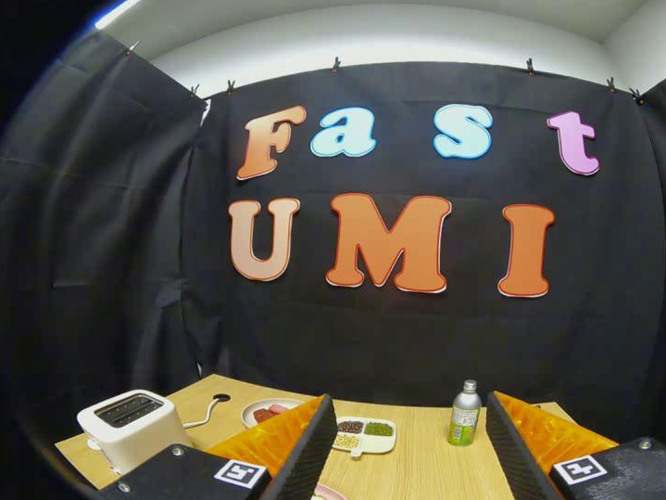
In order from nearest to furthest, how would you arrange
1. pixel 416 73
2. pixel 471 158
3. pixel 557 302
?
pixel 557 302 → pixel 471 158 → pixel 416 73

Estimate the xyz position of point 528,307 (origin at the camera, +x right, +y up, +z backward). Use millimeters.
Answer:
(572, -192, -750)

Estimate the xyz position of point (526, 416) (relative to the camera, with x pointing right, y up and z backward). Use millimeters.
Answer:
(76, -80, -89)

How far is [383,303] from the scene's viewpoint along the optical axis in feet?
2.92

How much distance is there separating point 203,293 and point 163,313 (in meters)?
0.21

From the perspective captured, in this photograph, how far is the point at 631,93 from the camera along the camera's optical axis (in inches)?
29.60

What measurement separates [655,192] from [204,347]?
1985 mm

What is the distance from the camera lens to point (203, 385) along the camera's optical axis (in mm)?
837

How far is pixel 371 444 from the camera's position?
0.53 metres

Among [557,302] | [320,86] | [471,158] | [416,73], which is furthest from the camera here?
[320,86]

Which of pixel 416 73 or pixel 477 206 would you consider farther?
pixel 416 73

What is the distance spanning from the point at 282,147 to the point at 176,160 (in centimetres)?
60.2

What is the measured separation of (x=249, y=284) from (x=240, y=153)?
2.093 feet

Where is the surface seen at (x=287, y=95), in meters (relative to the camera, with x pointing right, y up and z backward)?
(-0.258, 0.809, -1.230)

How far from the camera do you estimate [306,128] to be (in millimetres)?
1134

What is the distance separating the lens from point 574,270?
2.384 ft

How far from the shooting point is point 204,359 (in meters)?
1.13

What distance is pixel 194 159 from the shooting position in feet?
4.40

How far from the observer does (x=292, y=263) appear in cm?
102.4

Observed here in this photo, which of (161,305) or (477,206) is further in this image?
(161,305)

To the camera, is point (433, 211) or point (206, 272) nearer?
point (433, 211)

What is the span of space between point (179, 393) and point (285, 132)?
1.14 meters

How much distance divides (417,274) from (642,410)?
1.09m
